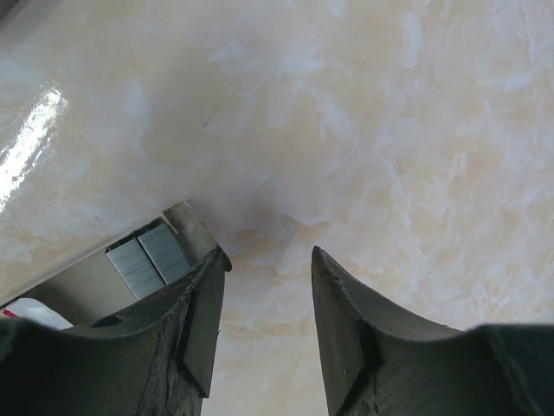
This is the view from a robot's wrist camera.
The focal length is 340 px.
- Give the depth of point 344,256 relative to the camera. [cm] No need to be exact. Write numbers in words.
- Nineteen centimetres.
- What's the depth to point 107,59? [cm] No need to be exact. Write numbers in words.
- Twelve centimetres.
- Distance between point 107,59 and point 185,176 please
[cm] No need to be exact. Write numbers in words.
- Five centimetres.
